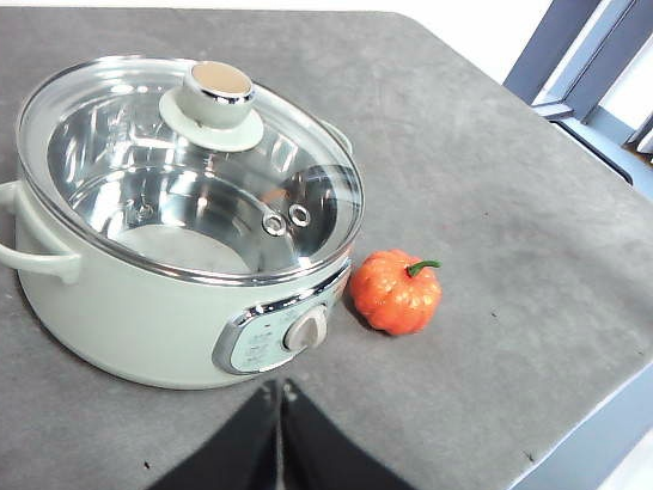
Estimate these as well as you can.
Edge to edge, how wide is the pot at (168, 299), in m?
My estimate is 0.226 m.
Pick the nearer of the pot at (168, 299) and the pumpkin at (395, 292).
Should be the pot.
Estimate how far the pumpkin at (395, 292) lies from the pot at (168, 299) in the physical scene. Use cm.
23.6 cm or so.
